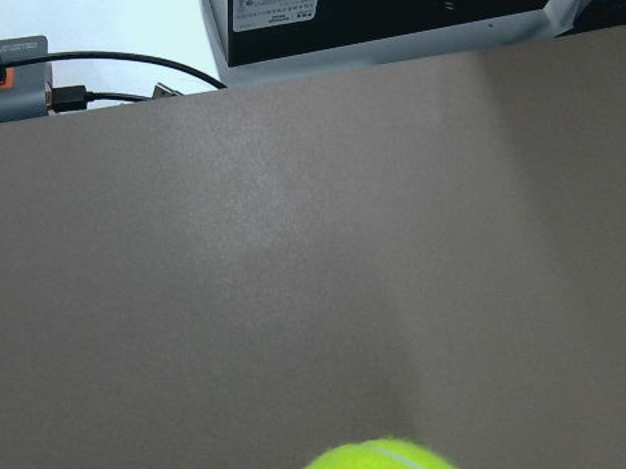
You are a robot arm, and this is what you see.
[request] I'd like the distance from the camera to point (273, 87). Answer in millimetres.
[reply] approx. 251 mm
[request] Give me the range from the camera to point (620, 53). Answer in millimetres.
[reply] approx. 279 mm
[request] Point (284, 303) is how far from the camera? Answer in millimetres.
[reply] approx. 221 mm
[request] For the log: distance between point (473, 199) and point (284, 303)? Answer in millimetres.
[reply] approx. 86 mm
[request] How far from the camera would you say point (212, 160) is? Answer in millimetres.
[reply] approx. 236 mm
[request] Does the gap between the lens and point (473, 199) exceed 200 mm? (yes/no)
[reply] yes
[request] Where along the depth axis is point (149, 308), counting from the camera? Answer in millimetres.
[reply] approx. 214 mm
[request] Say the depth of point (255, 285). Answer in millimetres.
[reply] approx. 222 mm
